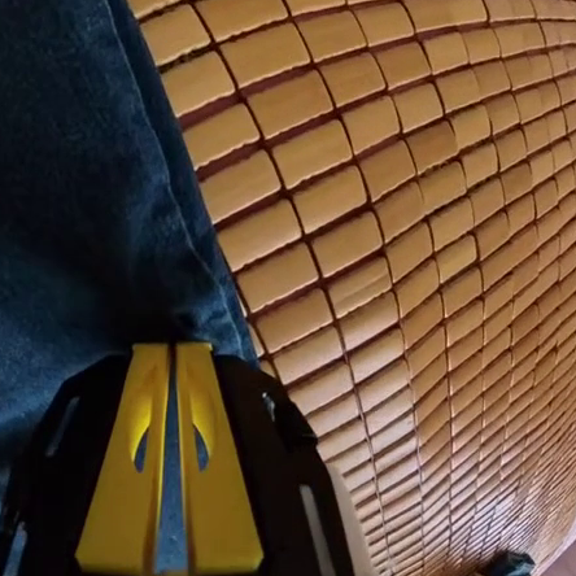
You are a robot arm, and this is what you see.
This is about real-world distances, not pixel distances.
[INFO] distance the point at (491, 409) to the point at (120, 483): 32 cm
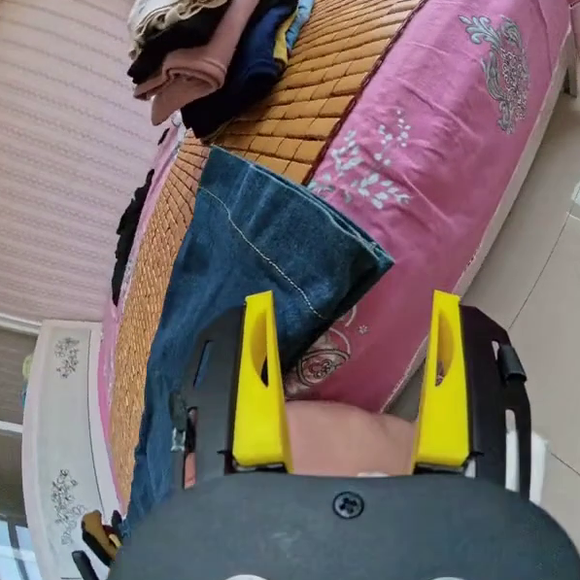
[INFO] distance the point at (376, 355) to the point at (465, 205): 16 cm
